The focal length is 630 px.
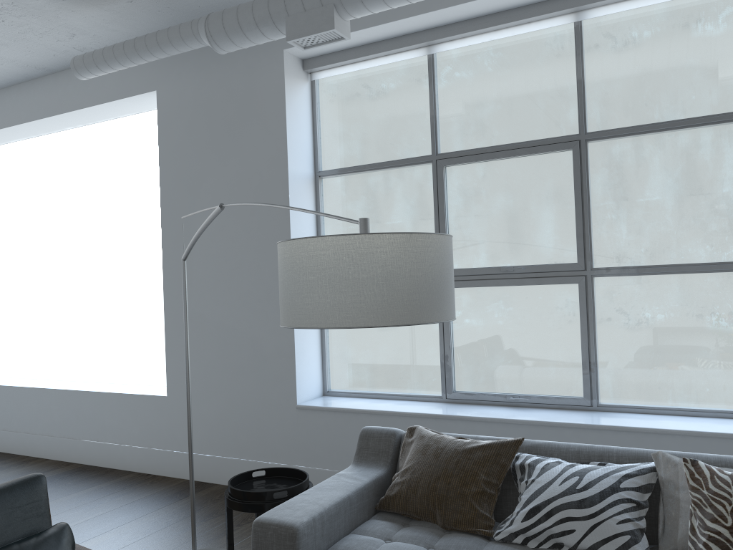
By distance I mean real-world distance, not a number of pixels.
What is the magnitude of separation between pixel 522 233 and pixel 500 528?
1646 cm

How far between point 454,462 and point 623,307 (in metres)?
17.7

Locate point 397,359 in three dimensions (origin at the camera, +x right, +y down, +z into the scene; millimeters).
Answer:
(796, 2150, 16230)

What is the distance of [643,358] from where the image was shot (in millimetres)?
18672

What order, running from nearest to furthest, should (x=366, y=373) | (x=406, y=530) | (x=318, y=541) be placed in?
(x=318, y=541), (x=406, y=530), (x=366, y=373)

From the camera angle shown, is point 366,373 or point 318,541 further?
point 366,373

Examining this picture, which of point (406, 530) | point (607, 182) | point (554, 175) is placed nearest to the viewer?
point (406, 530)

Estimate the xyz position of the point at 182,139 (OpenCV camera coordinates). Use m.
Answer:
(-1.34, -0.99, 4.62)

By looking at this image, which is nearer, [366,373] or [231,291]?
[231,291]

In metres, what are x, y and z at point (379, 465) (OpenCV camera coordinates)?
(0.06, 0.85, 2.85)

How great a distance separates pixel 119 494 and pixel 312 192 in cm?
245

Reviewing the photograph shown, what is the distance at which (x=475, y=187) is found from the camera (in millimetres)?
18294

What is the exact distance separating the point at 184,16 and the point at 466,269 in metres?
2.55

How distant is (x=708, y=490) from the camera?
2030mm

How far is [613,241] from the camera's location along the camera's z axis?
18.9 m

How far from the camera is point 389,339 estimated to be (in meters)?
16.4

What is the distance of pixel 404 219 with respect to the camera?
16.7 meters

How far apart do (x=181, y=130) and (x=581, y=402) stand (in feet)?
10.8

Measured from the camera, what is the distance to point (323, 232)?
11549mm

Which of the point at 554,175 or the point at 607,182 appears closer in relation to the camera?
the point at 607,182

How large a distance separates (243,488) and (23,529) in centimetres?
85

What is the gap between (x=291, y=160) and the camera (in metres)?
4.22

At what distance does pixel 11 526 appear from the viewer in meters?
2.21
